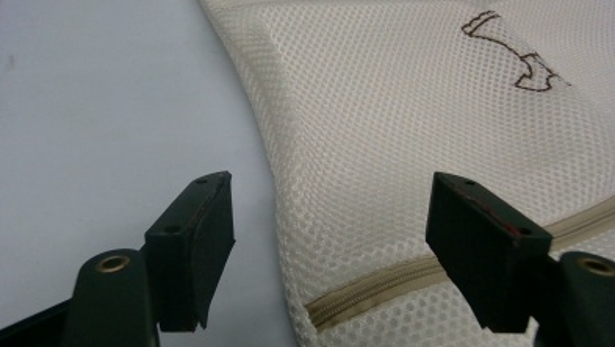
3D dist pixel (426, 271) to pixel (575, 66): 22.1 centimetres.
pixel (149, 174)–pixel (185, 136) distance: 2.7 centimetres.
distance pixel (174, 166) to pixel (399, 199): 11.1 centimetres.
